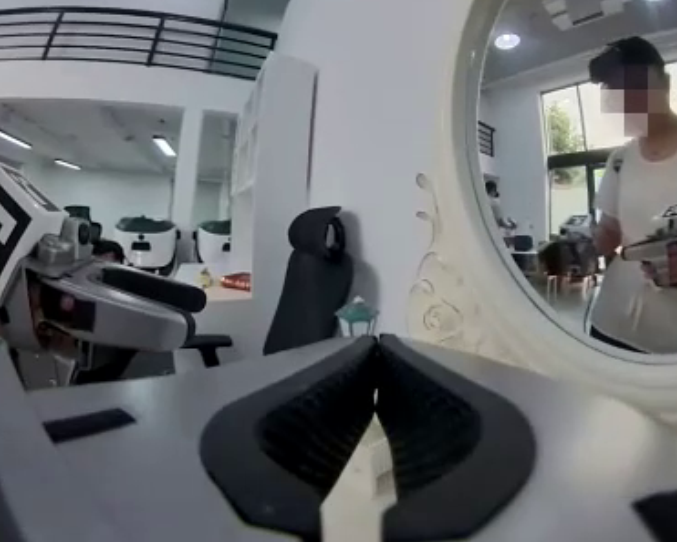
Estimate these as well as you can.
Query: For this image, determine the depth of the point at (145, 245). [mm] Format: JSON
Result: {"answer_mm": 2271}
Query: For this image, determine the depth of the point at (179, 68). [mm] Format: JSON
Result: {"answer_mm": 2747}
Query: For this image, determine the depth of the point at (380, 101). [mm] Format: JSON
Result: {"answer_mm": 689}
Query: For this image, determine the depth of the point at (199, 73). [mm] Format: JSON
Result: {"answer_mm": 2851}
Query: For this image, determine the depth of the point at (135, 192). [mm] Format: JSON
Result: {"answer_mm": 4696}
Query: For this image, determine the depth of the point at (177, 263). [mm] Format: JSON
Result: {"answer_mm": 2859}
